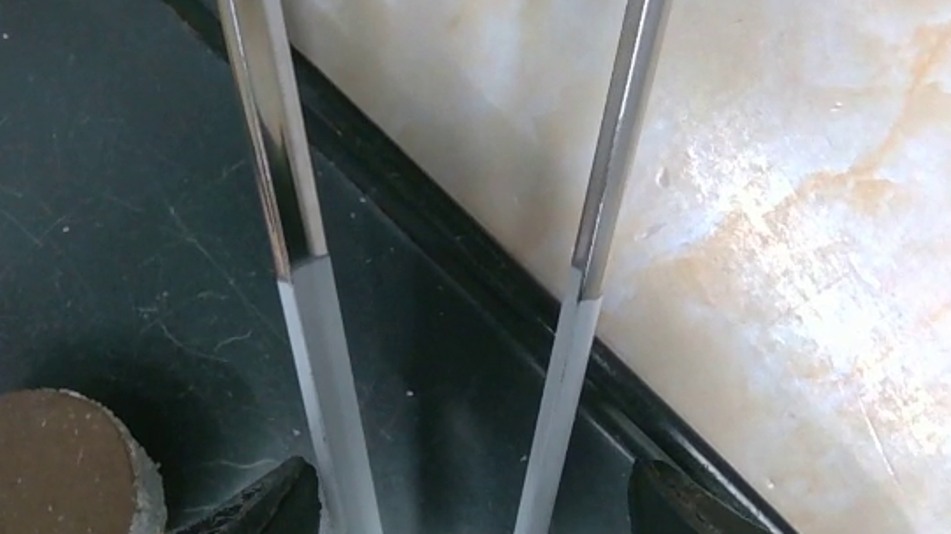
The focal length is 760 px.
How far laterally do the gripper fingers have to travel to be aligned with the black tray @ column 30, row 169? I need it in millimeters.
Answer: left 106
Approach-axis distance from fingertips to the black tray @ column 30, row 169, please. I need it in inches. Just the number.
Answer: 3
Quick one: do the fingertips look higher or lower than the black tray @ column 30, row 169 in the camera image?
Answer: lower
